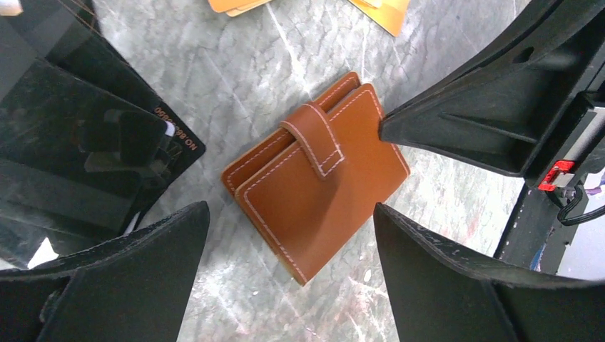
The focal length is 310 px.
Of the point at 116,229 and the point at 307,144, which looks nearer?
the point at 116,229

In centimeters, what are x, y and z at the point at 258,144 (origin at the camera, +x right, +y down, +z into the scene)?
(-2.2, -1.4, 15.6)

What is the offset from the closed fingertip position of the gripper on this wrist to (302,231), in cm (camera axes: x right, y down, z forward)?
(0.7, 1.3, 1.4)

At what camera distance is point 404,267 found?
103 mm

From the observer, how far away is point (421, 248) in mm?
89

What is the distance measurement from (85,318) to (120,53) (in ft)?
0.362

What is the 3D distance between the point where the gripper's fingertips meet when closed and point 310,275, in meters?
0.046

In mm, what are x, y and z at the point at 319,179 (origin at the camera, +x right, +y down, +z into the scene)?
(10, 4, 166)

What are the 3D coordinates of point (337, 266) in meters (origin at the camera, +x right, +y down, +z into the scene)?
(0.023, 0.061, 0.199)

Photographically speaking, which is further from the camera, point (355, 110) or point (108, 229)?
point (355, 110)

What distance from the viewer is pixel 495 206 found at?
283mm

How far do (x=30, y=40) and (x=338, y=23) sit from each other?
14.7 cm

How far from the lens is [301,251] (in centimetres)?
16.4

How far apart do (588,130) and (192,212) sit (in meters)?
0.179

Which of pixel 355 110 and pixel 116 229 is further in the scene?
pixel 355 110

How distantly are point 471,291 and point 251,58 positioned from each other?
141 mm

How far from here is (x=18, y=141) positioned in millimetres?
104

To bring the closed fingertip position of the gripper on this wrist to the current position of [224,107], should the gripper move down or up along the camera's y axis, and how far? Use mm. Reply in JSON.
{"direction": "up", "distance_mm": 50}

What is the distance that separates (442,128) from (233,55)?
12.3 cm

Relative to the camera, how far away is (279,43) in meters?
0.166

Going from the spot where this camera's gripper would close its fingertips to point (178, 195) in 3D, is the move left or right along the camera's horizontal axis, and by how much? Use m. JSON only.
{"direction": "left", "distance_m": 0.053}

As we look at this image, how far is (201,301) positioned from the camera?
0.157 meters

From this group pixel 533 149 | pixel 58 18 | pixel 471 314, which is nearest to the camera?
pixel 471 314

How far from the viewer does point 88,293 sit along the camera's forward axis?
0.066 meters

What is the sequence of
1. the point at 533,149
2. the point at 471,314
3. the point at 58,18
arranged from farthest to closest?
the point at 533,149 → the point at 58,18 → the point at 471,314

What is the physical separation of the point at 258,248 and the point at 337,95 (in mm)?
98

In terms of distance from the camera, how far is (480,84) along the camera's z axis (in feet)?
0.504
